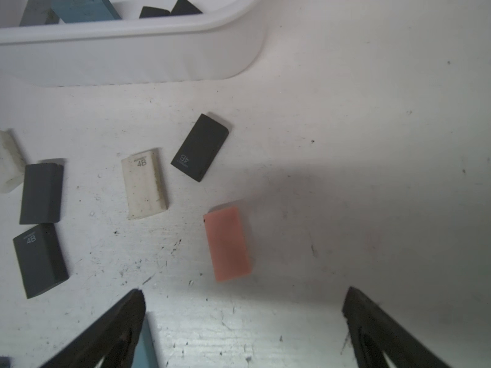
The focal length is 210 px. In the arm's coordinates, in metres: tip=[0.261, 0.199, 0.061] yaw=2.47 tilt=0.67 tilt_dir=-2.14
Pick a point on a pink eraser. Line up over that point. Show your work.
Pink eraser: at (230, 261)
Where the gripper would land: (250, 274)
Error right in the picture ≈ -0.013 m
Error up in the picture ≈ 0.009 m
Picture right, in the arm's axes = (cos(yaw), sin(yaw)) = (cos(2.47), sin(2.47)) = (-0.783, 0.622)
Picture up, in the arm's axes = (-sin(yaw), cos(yaw)) = (-0.622, -0.783)
Move = error right * picture right + error up * picture up = -0.013 * (-0.783, 0.622) + 0.009 * (-0.622, -0.783) = (0.005, -0.015) m
Goal = tip + move = (0.261, 0.199) + (0.005, -0.015) = (0.266, 0.184) m
Distance to move = sqrt(0.005^2 + (-0.015)^2) = 0.016 m
Already lined up (within 0.02 m)? 0.016 < 0.02, so yes
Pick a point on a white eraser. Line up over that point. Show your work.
White eraser: at (144, 194)
Where the gripper would land: (250, 274)
Error right in the picture ≈ -0.078 m
Error up in the picture ≈ 0.052 m
Picture right, in the arm's axes = (cos(yaw), sin(yaw)) = (cos(2.47), sin(2.47)) = (-0.783, 0.622)
Picture up, in the arm's axes = (-sin(yaw), cos(yaw)) = (-0.622, -0.783)
Move = error right * picture right + error up * picture up = -0.078 * (-0.783, 0.622) + 0.052 * (-0.622, -0.783) = (0.029, -0.089) m
Goal = tip + move = (0.261, 0.199) + (0.029, -0.089) = (0.290, 0.110) m
Distance to move = sqrt(0.029^2 + (-0.089)^2) = 0.094 m
Already lined up (within 0.02 m)? 0.094 >= 0.02, so no
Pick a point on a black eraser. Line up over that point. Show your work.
Black eraser: at (198, 151)
Where the gripper would land: (250, 274)
Error right in the picture ≈ -0.040 m
Error up in the picture ≈ 0.084 m
Picture right, in the arm's axes = (cos(yaw), sin(yaw)) = (cos(2.47), sin(2.47)) = (-0.783, 0.622)
Picture up, in the arm's axes = (-sin(yaw), cos(yaw)) = (-0.622, -0.783)
Move = error right * picture right + error up * picture up = -0.040 * (-0.783, 0.622) + 0.084 * (-0.622, -0.783) = (-0.021, -0.091) m
Goal = tip + move = (0.261, 0.199) + (-0.021, -0.091) = (0.240, 0.108) m
Distance to move = sqrt((-0.021)^2 + (-0.091)^2) = 0.093 m
Already lined up (within 0.02 m)? 0.093 >= 0.02, so no
